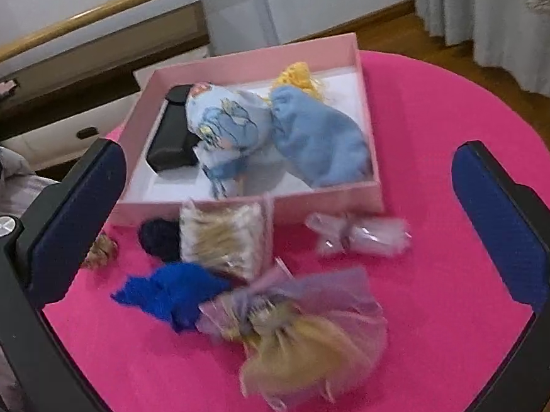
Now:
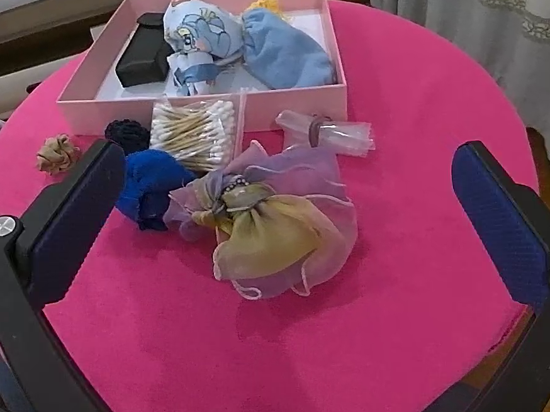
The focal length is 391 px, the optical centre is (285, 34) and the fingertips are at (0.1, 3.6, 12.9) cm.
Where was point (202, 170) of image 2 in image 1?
[232, 277]
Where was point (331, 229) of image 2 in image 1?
[354, 350]
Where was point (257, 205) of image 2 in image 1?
[282, 327]
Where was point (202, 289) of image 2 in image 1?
[234, 392]
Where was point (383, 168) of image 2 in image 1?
[417, 266]
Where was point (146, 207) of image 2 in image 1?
[178, 315]
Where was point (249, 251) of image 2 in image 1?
[274, 370]
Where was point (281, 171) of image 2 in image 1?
[305, 295]
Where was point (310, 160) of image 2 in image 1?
[335, 280]
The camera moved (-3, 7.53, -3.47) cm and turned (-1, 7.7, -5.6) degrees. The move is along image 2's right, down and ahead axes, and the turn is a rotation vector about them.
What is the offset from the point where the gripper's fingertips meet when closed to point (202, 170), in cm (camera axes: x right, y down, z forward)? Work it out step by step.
In image 1: (232, 277)
Lens distortion: too large to triangulate
Depth by eye ~ 30.3 cm
Right of the camera ~ -6.8 cm
Down from the camera ~ 11.3 cm
From the fingertips = (right, down, depth) - fingertips = (-6.8, 11.3, 30.3) - (0.1, 3.6, 12.9) = (-6.9, 7.7, 17.4) cm
Would closing now pinch that exact spot? no
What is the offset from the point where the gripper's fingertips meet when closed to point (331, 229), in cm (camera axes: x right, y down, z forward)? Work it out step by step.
In image 1: (354, 350)
Lens distortion: too large to triangulate
Depth by eye ~ 21.0 cm
Right of the camera ~ 2.7 cm
Down from the camera ~ 11.6 cm
From the fingertips = (right, down, depth) - fingertips = (2.7, 11.6, 21.0) - (0.1, 3.6, 12.9) = (2.6, 8.0, 8.1) cm
Would closing now pinch that exact spot? no
